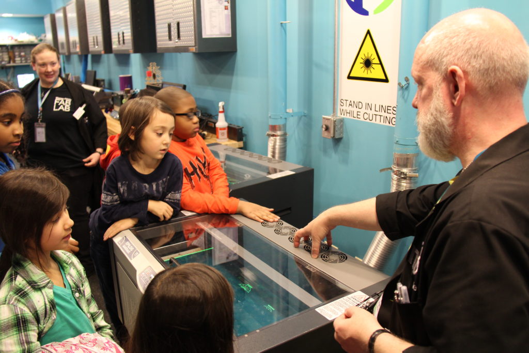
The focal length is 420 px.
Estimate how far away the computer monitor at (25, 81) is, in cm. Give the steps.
Edge pixels: (16, 77), (35, 77)
Actual span ~ 31.4 cm
Apparent span = 35 - 16 = 19 px
Distance = focal length * actual span / apparent span = 420 * 31.4 / 19 = 694.1 cm
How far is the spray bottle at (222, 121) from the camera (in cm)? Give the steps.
Edge pixels: (221, 101), (222, 142)
Actual span ~ 30.6 cm
Apparent span = sqrt((222 - 221)**2 + (142 - 101)**2) = 41 px
Distance = focal length * actual span / apparent span = 420 * 30.6 / 41 = 313.5 cm
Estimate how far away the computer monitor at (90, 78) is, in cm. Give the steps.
Edge pixels: (90, 69), (90, 85)
Actual span ~ 22.3 cm
Apparent span = 85 - 69 = 16 px
Distance = focal length * actual span / apparent span = 420 * 22.3 / 16 = 585.4 cm
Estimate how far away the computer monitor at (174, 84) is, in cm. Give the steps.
Edge pixels: (161, 84), (186, 86)
Actual span ~ 20.8 cm
Apparent span = sqrt((186 - 161)**2 + (86 - 84)**2) = 25 px
Distance = focal length * actual span / apparent span = 420 * 20.8 / 25 = 349.4 cm
